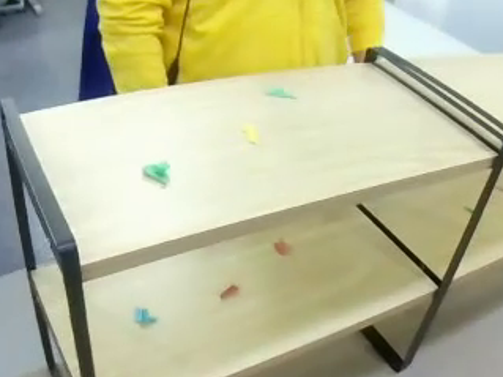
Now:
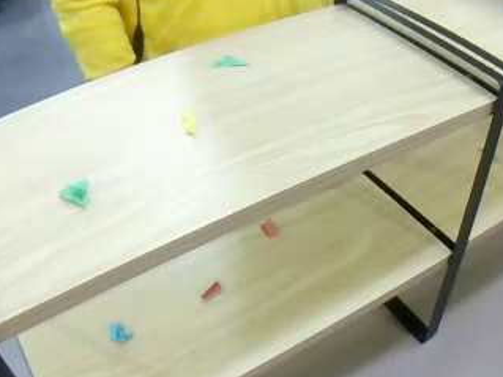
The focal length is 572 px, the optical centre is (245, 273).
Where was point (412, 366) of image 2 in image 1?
out of view
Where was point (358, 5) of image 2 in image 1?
[385, 65]
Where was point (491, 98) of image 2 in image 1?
[492, 154]
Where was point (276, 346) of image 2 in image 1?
[285, 344]
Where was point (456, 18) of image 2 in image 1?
[465, 87]
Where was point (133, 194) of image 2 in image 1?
[207, 181]
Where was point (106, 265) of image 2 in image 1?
[188, 230]
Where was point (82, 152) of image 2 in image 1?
[159, 141]
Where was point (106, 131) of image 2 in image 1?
[178, 129]
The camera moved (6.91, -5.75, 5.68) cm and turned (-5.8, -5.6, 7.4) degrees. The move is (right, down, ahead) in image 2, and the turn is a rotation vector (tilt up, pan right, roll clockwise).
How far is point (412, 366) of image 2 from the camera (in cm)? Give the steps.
In image 1: out of view, so can't triangulate
Estimated depth ~ 64.1 cm
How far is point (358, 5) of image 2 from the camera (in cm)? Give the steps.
In image 1: (385, 65)
Lens distortion: too large to triangulate
Estimated depth ~ 49.4 cm
